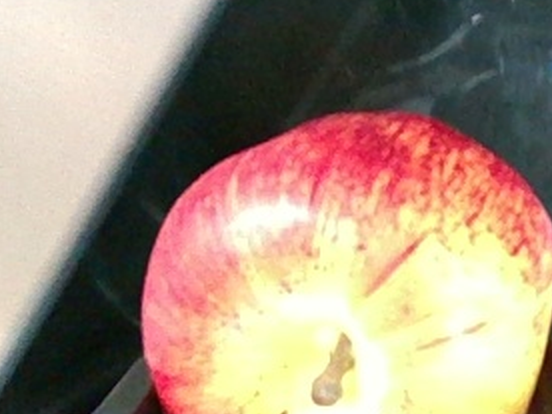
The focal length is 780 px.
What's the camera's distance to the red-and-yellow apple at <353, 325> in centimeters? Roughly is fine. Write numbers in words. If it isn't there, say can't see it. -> Twelve centimetres
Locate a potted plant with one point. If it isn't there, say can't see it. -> can't see it
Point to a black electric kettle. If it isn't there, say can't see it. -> can't see it
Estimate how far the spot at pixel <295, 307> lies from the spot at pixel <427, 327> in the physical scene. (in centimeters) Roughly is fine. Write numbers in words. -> Two centimetres
